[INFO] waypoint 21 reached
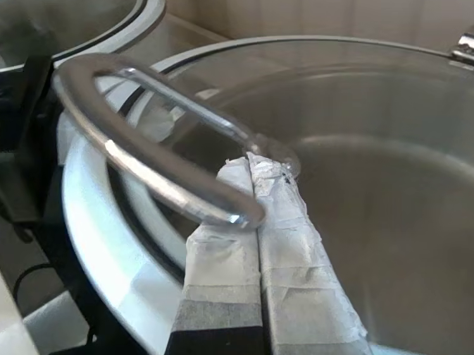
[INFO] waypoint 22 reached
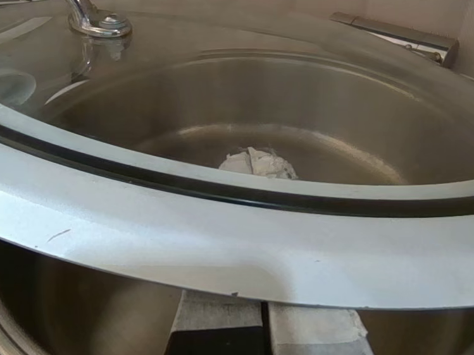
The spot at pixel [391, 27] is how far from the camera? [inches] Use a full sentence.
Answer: From the look of it, the spot at pixel [391, 27] is 13.8 in from the camera.
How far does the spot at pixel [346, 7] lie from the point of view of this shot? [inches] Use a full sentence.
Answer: The camera's distance to the spot at pixel [346, 7] comes out to 14.8 in.
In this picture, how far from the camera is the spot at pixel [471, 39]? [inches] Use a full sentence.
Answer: In this image, the depth of the spot at pixel [471, 39] is roughly 12.7 in.
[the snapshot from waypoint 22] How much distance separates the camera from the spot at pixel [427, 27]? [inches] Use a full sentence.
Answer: Looking through the camera, the spot at pixel [427, 27] is about 13.4 in away.
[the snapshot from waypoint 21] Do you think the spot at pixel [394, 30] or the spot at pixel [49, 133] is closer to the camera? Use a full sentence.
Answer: Of the spot at pixel [394, 30] and the spot at pixel [49, 133], the shallower in depth is the spot at pixel [49, 133].
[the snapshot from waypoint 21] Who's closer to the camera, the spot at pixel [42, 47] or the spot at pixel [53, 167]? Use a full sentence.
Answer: Of the spot at pixel [42, 47] and the spot at pixel [53, 167], the camera is closer to the spot at pixel [53, 167].
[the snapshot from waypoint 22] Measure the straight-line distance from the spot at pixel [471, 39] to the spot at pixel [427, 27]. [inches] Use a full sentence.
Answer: The spot at pixel [471, 39] and the spot at pixel [427, 27] are 1.4 in apart.
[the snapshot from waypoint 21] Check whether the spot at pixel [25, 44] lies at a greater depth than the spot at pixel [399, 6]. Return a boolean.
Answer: True
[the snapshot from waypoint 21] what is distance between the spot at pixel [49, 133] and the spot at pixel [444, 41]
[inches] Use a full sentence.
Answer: As the crow flies, the spot at pixel [49, 133] to the spot at pixel [444, 41] is 13.8 in.
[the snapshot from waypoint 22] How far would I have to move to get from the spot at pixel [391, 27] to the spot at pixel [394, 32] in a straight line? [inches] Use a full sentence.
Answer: From the spot at pixel [391, 27] to the spot at pixel [394, 32] it is 0.3 in.
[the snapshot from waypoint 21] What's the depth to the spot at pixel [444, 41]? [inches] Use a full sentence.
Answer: The range from the camera to the spot at pixel [444, 41] is 15.0 in.
